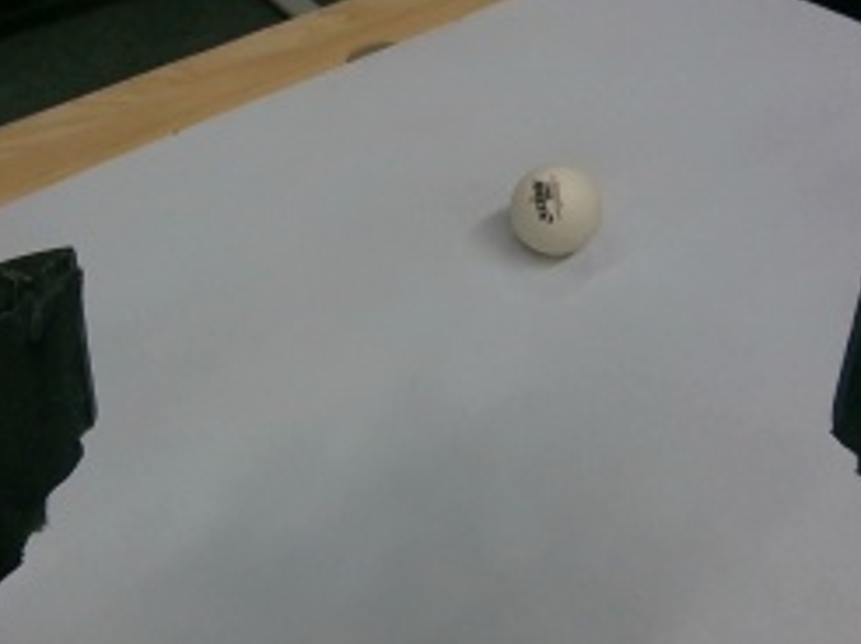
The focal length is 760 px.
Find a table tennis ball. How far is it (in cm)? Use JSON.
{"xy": [554, 197], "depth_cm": 32.0}
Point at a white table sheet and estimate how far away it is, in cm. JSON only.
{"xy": [467, 456], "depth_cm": 27.5}
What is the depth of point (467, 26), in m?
0.49
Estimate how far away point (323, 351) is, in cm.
30.8
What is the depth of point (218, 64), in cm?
49.6
